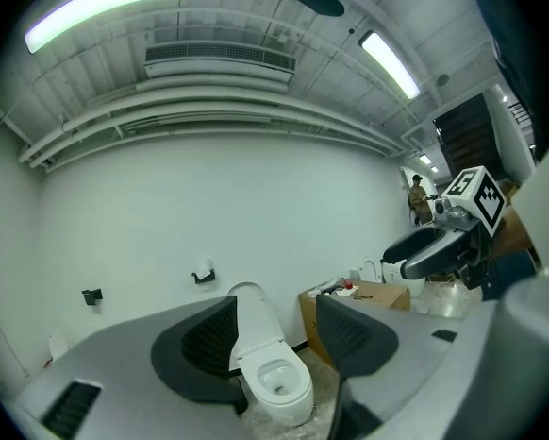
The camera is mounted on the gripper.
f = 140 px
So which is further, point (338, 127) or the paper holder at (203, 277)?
Point (338, 127) is more distant.
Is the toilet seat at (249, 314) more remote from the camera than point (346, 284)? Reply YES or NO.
NO
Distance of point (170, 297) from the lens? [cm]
About 95 centimetres from the camera.
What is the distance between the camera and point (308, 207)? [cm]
Point (308, 207) sits about 164 centimetres away.
